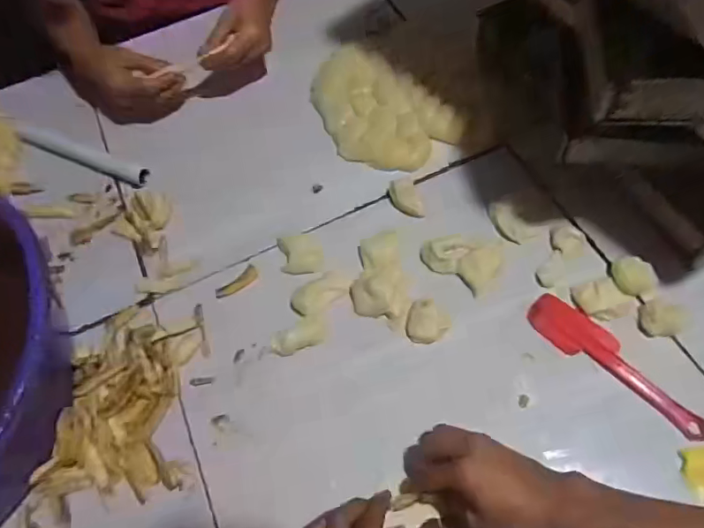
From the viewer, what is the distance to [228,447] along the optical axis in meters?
0.510

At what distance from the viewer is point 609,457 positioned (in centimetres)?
46.9

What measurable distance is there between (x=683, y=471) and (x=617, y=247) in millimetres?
242

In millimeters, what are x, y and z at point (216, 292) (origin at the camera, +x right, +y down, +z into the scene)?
(-159, 34, 592)

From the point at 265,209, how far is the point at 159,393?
26.0 cm

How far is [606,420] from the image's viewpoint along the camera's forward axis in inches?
18.89

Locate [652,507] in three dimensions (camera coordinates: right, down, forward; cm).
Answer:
(22.8, 18.5, 36.1)

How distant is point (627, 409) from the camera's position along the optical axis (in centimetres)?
47.5

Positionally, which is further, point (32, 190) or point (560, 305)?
point (32, 190)

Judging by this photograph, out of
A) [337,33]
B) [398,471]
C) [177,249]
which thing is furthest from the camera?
[337,33]

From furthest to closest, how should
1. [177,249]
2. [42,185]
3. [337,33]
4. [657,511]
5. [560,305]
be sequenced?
[337,33]
[42,185]
[177,249]
[560,305]
[657,511]

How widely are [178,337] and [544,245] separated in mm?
436

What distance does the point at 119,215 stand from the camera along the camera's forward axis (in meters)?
0.672

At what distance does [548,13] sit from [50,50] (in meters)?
0.779

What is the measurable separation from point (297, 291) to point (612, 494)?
0.371 m

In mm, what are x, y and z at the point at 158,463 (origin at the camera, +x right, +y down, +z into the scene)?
(-192, 199, 504)

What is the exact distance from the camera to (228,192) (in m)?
0.667

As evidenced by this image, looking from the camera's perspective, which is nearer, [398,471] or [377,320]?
[398,471]

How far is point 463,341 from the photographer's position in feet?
1.748

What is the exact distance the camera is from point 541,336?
527 mm

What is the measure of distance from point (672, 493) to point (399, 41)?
0.669 metres

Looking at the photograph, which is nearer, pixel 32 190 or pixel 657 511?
pixel 657 511

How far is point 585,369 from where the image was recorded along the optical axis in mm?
504
